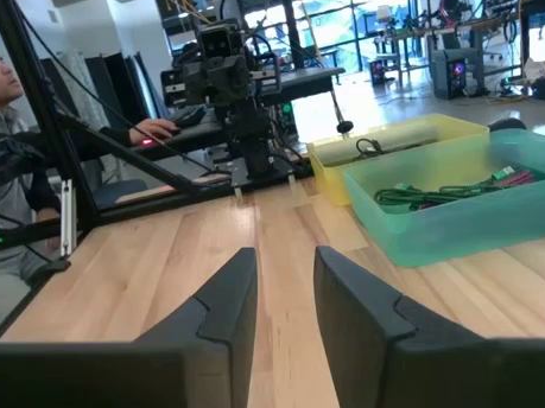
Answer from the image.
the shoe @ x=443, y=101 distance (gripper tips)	Not in view
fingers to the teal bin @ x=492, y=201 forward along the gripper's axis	0.25 m
